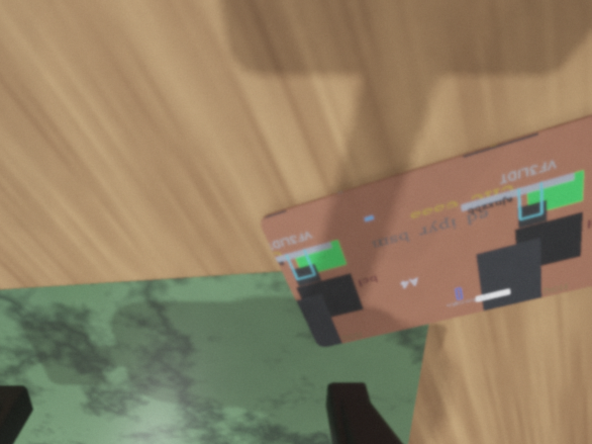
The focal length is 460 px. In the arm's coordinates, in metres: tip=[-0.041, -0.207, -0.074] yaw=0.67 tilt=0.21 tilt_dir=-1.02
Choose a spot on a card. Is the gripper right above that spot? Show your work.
Card: pixel (442, 238)
Going straight down, the gripper lands at: (189, 342)
Offset right in the image ≈ 0.071 m
Offset up in the image ≈ 0.043 m
Image right, in the arm's axes = (cos(yaw), sin(yaw)) = (cos(0.67), sin(0.67)) = (0.784, 0.621)
Image up, in the arm's axes = (-sin(yaw), cos(yaw)) = (-0.621, 0.784)
Move = offset right * image right + offset up * image up = 0.071 * (0.784, 0.621) + 0.043 * (-0.621, 0.784) = (0.029, 0.078) m
New position = tip + move = (-0.041, -0.207) + (0.029, 0.078) = (-0.012, -0.129) m
Length of the move = sqrt(0.029^2 + 0.078^2) = 0.083 m
Lined up (within 0.02 m)? 0.083 >= 0.02, so no
